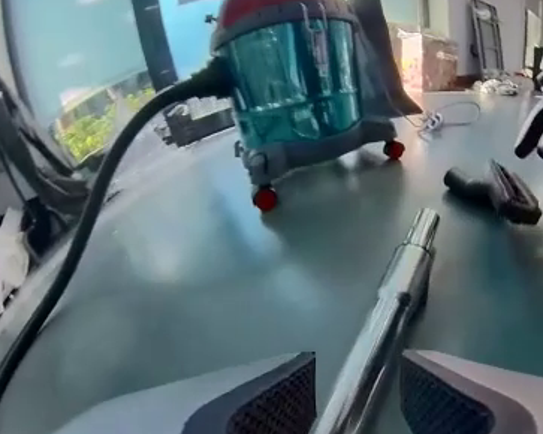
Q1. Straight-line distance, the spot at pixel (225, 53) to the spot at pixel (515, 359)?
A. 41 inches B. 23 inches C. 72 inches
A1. B

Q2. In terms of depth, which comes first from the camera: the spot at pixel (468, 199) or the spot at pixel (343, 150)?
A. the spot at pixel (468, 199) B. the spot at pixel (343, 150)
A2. A

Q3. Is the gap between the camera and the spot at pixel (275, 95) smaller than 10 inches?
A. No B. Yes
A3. A

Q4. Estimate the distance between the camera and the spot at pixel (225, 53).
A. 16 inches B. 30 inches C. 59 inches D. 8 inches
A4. A

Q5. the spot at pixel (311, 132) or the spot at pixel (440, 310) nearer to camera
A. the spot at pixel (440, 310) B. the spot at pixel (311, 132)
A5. A

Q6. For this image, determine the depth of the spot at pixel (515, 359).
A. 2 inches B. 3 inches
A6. B

